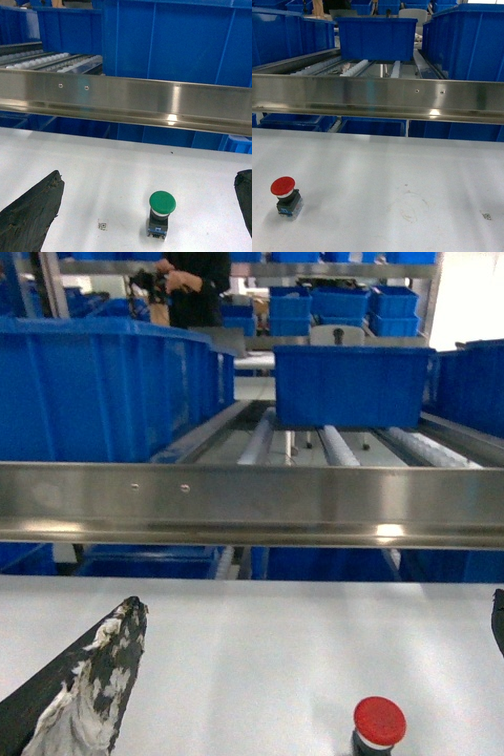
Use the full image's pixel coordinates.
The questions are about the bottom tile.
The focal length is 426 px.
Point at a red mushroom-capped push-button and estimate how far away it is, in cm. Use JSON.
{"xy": [378, 720], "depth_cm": 30.9}
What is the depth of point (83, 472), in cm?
46.1
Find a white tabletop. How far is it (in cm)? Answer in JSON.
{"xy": [255, 651], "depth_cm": 46.0}
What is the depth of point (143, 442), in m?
0.49
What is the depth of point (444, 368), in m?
0.98
